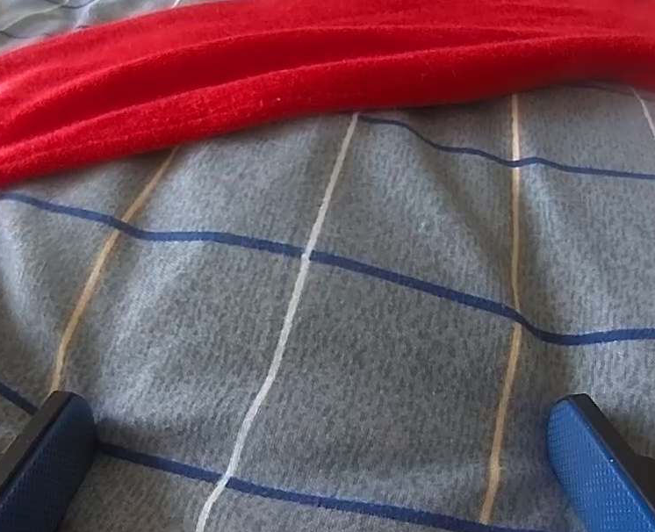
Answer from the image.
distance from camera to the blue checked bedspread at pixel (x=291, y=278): 111 millimetres
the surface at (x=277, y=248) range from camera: 116 millimetres
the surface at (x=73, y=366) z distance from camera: 97 millimetres
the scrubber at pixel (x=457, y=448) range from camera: not in this picture
